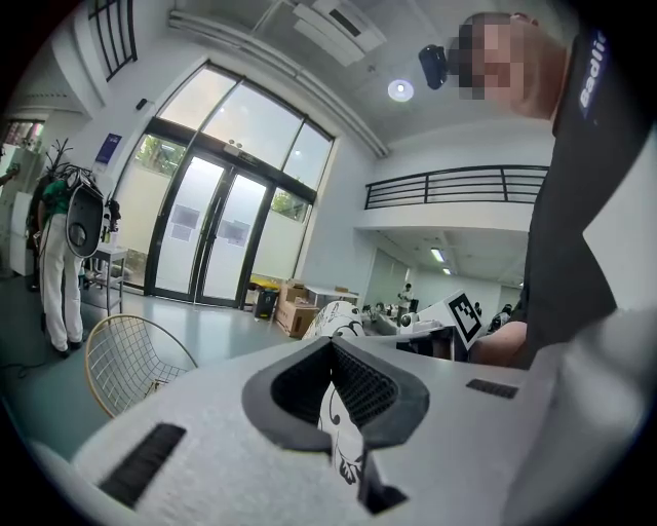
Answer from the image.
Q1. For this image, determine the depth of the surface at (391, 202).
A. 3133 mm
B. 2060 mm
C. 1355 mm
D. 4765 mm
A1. A.

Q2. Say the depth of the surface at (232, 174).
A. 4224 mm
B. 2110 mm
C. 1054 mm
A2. B.

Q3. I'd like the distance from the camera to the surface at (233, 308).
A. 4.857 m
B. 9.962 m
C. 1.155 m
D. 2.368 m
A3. D.

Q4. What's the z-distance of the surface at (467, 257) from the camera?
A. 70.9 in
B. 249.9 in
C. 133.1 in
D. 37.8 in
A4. C.

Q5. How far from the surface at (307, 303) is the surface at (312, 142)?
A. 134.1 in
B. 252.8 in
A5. A.

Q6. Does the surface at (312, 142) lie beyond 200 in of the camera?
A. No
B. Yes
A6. A.

